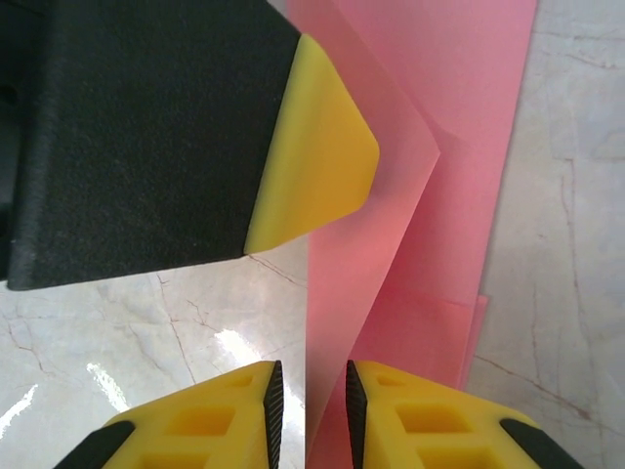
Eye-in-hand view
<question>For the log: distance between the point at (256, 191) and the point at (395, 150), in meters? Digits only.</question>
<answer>0.061</answer>
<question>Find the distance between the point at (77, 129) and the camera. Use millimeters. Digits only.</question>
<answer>50</answer>
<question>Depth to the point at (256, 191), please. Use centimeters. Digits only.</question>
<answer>6.2</answer>
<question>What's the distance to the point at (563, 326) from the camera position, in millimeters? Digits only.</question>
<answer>88</answer>
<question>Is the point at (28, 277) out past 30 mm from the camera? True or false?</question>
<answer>True.</answer>
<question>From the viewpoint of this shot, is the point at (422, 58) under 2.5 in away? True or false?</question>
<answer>False.</answer>
